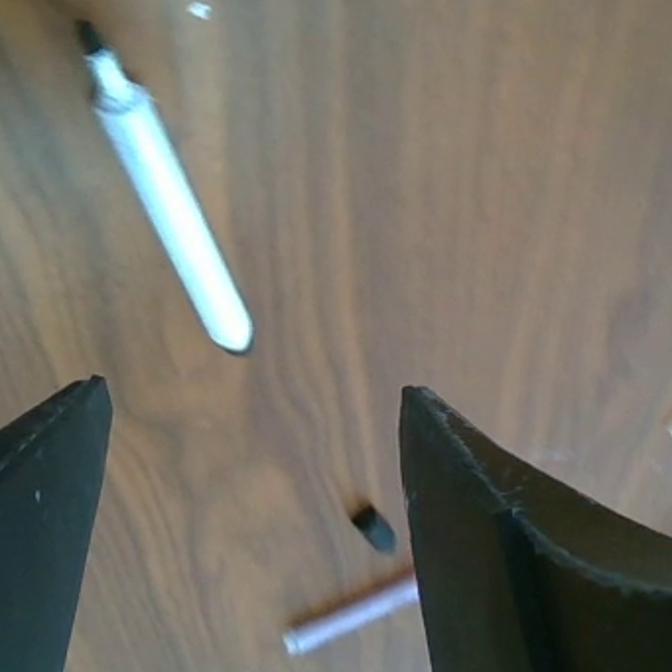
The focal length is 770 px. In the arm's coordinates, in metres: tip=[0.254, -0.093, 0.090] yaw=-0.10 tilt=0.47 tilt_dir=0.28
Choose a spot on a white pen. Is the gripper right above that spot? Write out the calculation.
White pen: at (129, 115)
Where the gripper would land: (132, 205)
Offset right in the image ≈ 0.001 m
Offset up in the image ≈ 0.029 m
Image right, in the arm's axes = (cos(yaw), sin(yaw)) = (cos(-0.10), sin(-0.10)) = (0.995, -0.100)
Image up, in the arm's axes = (-sin(yaw), cos(yaw)) = (0.100, 0.995)
Move = offset right * image right + offset up * image up = 0.001 * (0.995, -0.100) + 0.029 * (0.100, 0.995) = (0.004, 0.029) m
New position = tip + move = (0.254, -0.093) + (0.004, 0.029) = (0.258, -0.064) m
Length of the move = sqrt(0.004^2 + 0.029^2) = 0.029 m
Lined up (within 0.02 m)? 0.029 >= 0.02, so no
